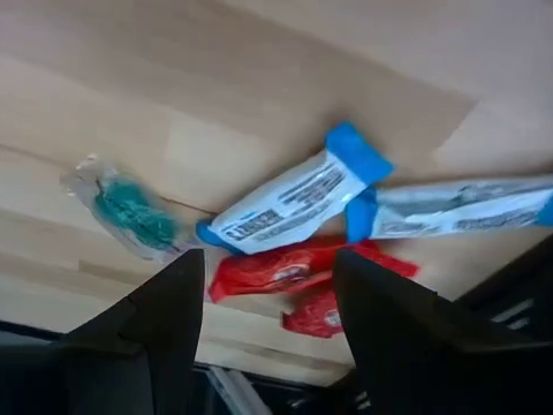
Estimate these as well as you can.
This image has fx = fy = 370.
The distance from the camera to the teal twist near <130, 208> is 175 millimetres.
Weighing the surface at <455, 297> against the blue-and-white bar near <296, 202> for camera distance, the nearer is the blue-and-white bar near <296, 202>.
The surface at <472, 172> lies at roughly 165 millimetres from the camera.
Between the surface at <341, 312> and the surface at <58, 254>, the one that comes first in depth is the surface at <341, 312>.
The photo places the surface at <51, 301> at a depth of 252 millimetres.
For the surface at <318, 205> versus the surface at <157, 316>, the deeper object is the surface at <318, 205>.
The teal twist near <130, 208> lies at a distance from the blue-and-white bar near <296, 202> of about 80 millimetres.
